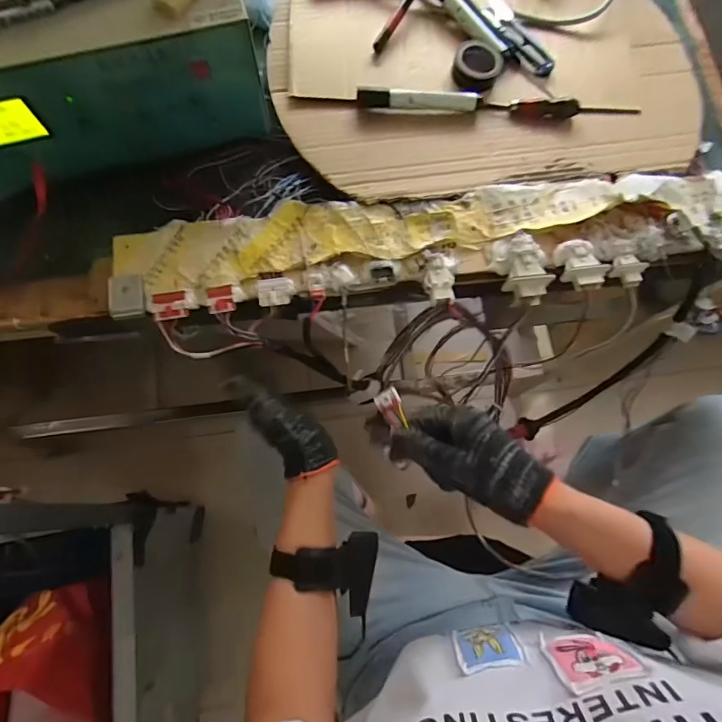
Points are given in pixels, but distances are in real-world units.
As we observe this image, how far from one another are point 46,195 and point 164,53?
7.06 inches

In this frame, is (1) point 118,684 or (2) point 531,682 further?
(1) point 118,684

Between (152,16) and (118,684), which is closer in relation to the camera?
(152,16)

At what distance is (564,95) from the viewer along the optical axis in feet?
1.606

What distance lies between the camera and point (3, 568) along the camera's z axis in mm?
902

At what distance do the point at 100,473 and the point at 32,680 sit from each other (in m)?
0.428

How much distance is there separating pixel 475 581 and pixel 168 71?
2.115 feet

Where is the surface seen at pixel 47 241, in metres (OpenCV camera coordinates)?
(-0.310, -0.118, 0.438)

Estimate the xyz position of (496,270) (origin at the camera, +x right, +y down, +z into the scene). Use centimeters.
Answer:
(13.0, -8.7, 42.7)

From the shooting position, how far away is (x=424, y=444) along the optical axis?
1.230 ft

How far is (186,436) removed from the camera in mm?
1133

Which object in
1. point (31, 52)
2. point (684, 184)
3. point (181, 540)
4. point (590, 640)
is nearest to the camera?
point (590, 640)

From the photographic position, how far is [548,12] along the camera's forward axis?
53.4 cm

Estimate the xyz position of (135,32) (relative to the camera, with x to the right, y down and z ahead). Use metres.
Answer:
(-0.181, -0.264, 0.357)

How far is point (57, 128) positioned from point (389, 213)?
0.310 metres

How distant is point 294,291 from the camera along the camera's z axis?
16.40 inches

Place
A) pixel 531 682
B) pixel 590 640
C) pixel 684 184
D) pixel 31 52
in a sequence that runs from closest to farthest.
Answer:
pixel 531 682, pixel 590 640, pixel 31 52, pixel 684 184

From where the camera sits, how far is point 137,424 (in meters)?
1.059

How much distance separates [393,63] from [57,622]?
98.5 cm

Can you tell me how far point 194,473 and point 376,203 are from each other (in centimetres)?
94.9

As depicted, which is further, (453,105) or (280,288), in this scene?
(453,105)

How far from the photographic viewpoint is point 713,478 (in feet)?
1.979

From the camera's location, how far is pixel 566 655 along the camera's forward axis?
28.7cm
